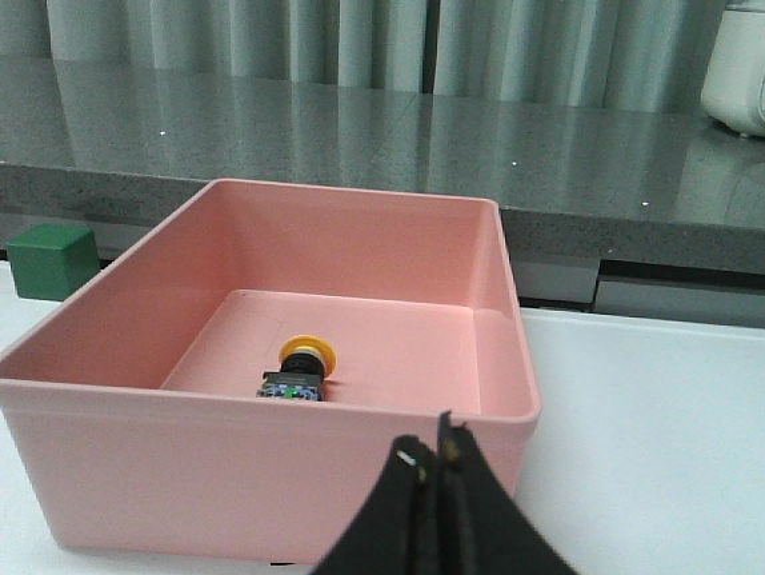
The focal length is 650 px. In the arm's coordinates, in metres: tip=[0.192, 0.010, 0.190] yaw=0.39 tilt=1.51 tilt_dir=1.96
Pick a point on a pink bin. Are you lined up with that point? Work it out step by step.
Pink bin: pixel (119, 462)
Going straight down, the gripper lands: below the image
Offset right in the image: about -0.133 m
Offset up in the image: about 0.143 m
Image right, in the arm's axes = (cos(yaw), sin(yaw)) = (cos(0.39), sin(0.39)) = (0.925, 0.380)
Image up, in the arm's axes = (-sin(yaw), cos(yaw)) = (-0.380, 0.925)
Move = offset right * image right + offset up * image up = -0.133 * (0.925, 0.380) + 0.143 * (-0.380, 0.925) = (-0.177, 0.082) m
Target = tip + move = (0.192, 0.010) + (-0.177, 0.082) = (0.015, 0.092) m
Distance to move = sqrt((-0.177)^2 + 0.082^2) = 0.195 m
Lined up (within 0.02 m)? 0.195 >= 0.02, so no
